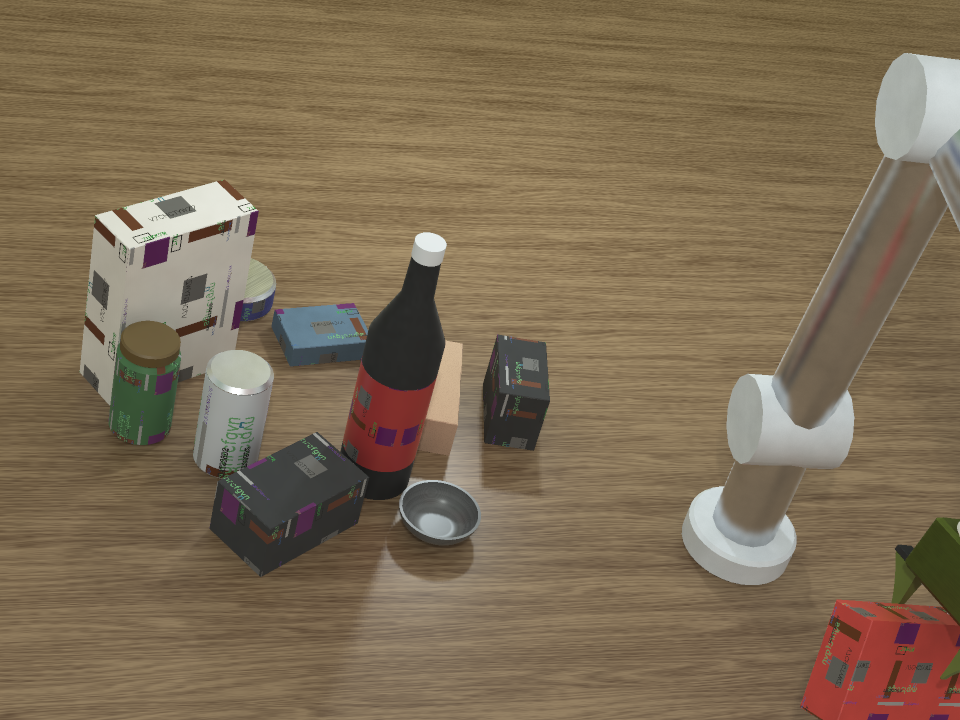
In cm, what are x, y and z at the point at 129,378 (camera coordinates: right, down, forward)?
(-34.2, 1.8, 170.3)

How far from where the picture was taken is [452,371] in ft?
6.197

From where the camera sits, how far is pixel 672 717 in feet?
5.384

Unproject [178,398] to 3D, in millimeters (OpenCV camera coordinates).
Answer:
(-316, 40, 1828)

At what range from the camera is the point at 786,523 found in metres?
1.835

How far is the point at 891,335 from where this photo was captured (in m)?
2.208

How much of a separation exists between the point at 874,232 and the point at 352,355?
64.2 centimetres

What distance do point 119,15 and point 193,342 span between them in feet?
2.474

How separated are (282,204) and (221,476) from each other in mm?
498

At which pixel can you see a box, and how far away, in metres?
(288, 503), 1.652 metres

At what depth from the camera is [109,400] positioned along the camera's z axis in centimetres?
179.3

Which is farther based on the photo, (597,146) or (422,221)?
(597,146)

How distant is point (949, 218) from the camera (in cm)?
246.4

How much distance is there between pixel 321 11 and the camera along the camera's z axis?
8.278 ft

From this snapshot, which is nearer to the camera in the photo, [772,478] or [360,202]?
[772,478]

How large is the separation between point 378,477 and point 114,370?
0.283 meters

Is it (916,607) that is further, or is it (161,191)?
(161,191)

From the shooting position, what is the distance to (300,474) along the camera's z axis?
1.685m
